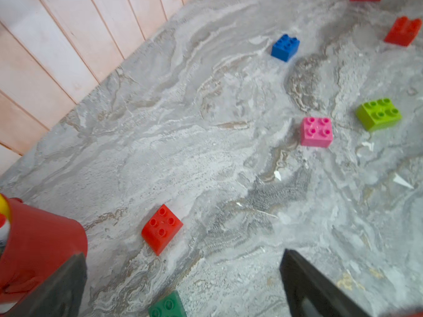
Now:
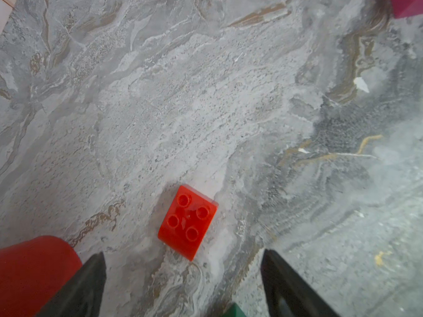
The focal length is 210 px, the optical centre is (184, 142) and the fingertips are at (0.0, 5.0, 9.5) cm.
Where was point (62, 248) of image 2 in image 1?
[77, 228]
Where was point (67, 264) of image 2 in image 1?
[77, 239]
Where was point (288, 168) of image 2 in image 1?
[228, 212]
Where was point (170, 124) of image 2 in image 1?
[168, 170]
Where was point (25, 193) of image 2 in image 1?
[67, 189]
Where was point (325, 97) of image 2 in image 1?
[257, 177]
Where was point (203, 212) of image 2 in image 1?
[171, 222]
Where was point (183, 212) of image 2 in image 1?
[160, 219]
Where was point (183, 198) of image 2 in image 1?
[162, 210]
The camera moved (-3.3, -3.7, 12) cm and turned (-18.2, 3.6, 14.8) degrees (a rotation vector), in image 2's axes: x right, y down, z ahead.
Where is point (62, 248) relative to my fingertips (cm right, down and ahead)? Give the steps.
Match in image 1: (77, 228)
Lens distortion: small
Without the rotation = (77, 228) rotated by (18.2, -3.6, -14.8) degrees = (87, 183)
Shift in y = 183 - 248 = -65 px
Pixels from centre = 183 - 142 = 41 px
Depth = (focal length * move down - pixels from centre * move ahead) / shift = (210 * (-3.7) - 41 * 12) / (-65) = (-777 - 492) / (-65) = -1269 / (-65) = 19.5 cm
Right of the camera: about -11.3 cm
Down from the camera: about 9.3 cm
Offset = (right, down, depth) - fingertips = (-11.3, 9.3, 19.5) - (0.0, 5.0, 9.5) = (-11.3, 4.3, 10.0) cm
Between the fingers? no
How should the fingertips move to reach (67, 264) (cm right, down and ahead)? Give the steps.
Match in image 1: (77, 239)
Lens distortion: small
Without the rotation = (77, 239) rotated by (18.2, -3.6, -14.8) degrees = (91, 192)
Shift in y = 192 - 264 = -72 px
Pixels from centre = 192 - 142 = 50 px
Depth = (focal length * move down - pixels from centre * move ahead) / shift = (210 * (-3.7) - 50 * 12) / (-72) = (-777 - 600) / (-72) = -1377 / (-72) = 19.1 cm
Right of the camera: about -10.6 cm
Down from the camera: about 10.4 cm
Offset = (right, down, depth) - fingertips = (-10.6, 10.4, 19.1) - (0.0, 5.0, 9.5) = (-10.6, 5.4, 9.6) cm
Between the fingers? no
